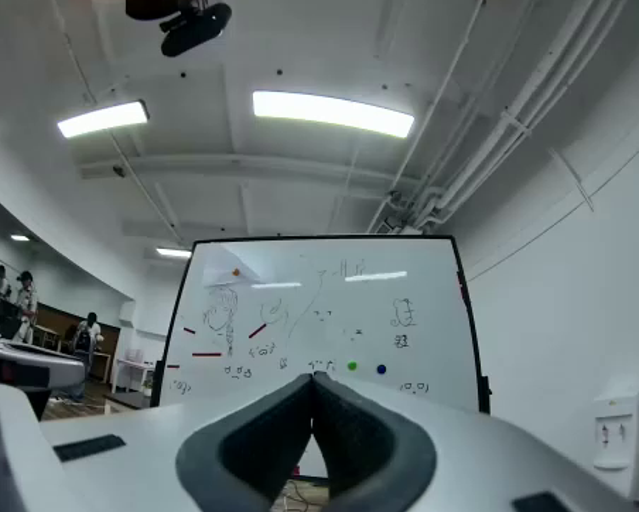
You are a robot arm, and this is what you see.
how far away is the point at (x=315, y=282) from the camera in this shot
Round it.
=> 0.8 m
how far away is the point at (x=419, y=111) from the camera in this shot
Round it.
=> 1.8 m
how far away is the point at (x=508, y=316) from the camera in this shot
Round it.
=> 1.7 m
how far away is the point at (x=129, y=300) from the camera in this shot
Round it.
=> 3.8 m
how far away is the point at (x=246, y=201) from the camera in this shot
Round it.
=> 3.0 m
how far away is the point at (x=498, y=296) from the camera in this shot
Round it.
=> 1.9 m
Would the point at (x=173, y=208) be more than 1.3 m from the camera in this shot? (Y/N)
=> Y
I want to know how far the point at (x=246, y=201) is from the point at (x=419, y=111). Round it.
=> 2.5 m
